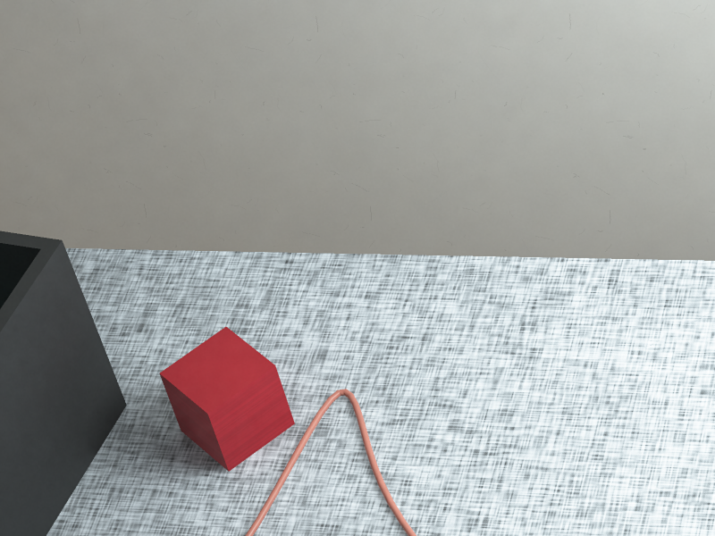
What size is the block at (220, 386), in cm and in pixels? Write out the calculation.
Real span ≈ 6.0 cm
Endpoints: (193, 349), (263, 446)
Span in pixels = sqrt((263 - 193)^2 + (446 - 349)^2) = 120 px
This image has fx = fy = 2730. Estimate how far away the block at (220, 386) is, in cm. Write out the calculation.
Distance from the camera = focal length * real span / span in pixels = 2730 * 6.0 / 120 = 136.5 cm
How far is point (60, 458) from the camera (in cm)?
137.8
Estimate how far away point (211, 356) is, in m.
1.381
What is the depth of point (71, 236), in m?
1.839
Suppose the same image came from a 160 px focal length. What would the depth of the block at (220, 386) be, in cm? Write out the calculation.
Distance from the camera = focal length * real span / span in pixels = 160 * 6.0 / 120 = 8.0 cm
